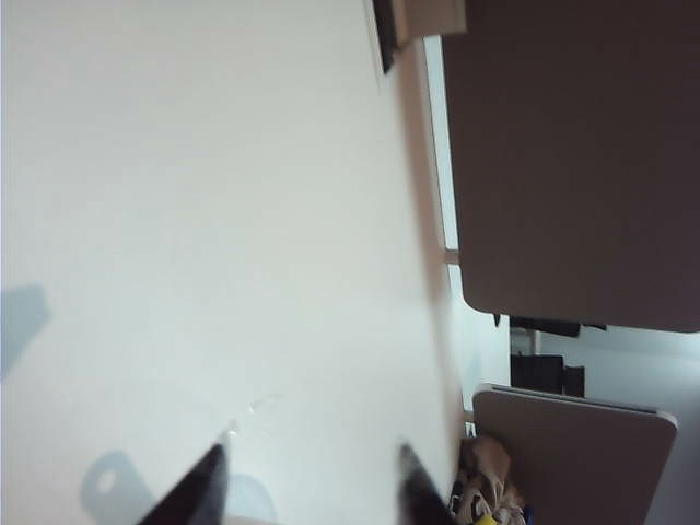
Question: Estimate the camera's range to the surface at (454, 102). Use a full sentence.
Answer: The surface at (454, 102) is at a depth of 54.8 cm.

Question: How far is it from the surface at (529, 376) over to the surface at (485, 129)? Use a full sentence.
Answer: The surface at (485, 129) lies at a distance from the surface at (529, 376) of about 397.1 cm.

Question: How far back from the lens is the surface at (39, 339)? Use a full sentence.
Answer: The distance from the camera to the surface at (39, 339) comes out to 15.7 cm.

